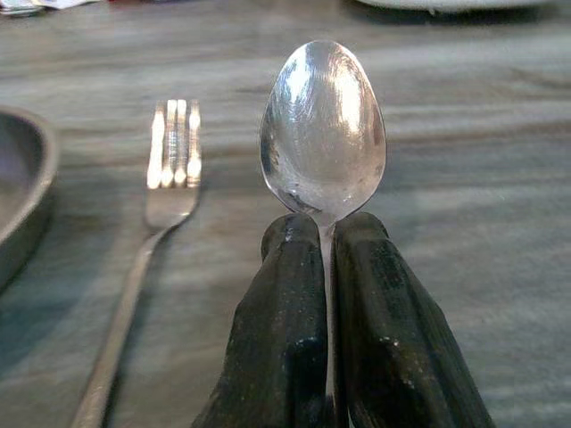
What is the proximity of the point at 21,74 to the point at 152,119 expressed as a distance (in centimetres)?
13.6

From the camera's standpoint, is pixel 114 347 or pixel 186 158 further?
pixel 186 158

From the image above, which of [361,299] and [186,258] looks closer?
[361,299]

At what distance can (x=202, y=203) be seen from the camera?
14.4cm

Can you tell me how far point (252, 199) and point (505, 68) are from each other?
18.7cm

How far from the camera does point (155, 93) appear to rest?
21.7cm

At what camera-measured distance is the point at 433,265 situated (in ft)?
0.386

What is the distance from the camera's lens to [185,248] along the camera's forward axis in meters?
0.127

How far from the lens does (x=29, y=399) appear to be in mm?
93

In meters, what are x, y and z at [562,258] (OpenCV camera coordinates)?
(0.091, 0.016, 0.118)

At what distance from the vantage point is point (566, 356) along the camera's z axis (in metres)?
0.095

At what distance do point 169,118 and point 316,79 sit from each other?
99mm

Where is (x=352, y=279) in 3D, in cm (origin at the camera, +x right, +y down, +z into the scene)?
(1.3, 1.4, 6.9)

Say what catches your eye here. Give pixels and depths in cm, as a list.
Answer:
- spoon (323,128): 12.2 cm

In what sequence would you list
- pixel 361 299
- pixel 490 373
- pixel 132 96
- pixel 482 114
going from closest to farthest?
pixel 361 299
pixel 490 373
pixel 482 114
pixel 132 96

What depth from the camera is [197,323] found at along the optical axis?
0.106m

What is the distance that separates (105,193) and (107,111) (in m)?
0.076

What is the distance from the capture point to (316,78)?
0.403 ft
